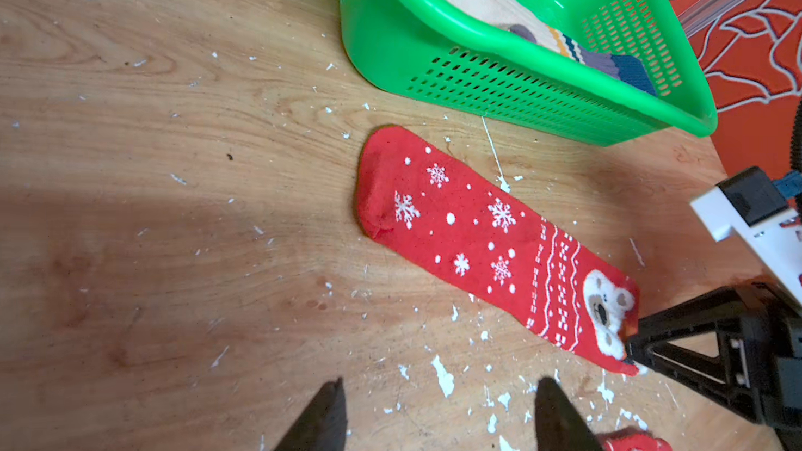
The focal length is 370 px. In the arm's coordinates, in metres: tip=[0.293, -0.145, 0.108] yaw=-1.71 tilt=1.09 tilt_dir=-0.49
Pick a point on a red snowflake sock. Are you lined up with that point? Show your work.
Red snowflake sock: pixel (431, 210)
Where the gripper would land if it went straight down: (321, 404)
Offset right in the picture ≈ 0.053 m
Offset up in the picture ≈ 0.101 m
Picture right, in the arm's axes = (cos(yaw), sin(yaw)) = (cos(-1.71), sin(-1.71)) = (-0.139, -0.990)
Picture up, in the arm's axes = (-sin(yaw), cos(yaw)) = (0.990, -0.139)
Move = offset right × picture right + offset up × picture up = 0.053 × (-0.139, -0.990) + 0.101 × (0.990, -0.139) = (0.093, -0.067) m
New position = tip + move = (0.293, -0.145) + (0.093, -0.067) = (0.386, -0.212) m
Length of the move = √(0.093² + (-0.067)²) = 0.115 m
Lined up (within 0.02 m)? 0.115 ≥ 0.02, so no
